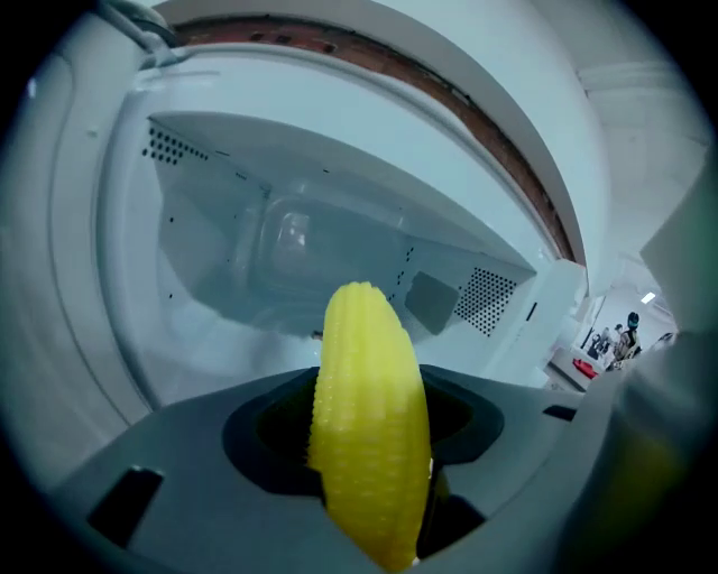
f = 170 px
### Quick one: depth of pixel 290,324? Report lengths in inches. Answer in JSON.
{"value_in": 9.1}

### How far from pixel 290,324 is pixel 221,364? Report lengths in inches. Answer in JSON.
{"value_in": 4.2}

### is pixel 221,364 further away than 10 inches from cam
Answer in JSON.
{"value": false}

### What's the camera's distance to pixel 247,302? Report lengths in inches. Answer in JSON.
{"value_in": 9.0}

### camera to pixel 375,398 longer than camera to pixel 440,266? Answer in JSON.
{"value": false}

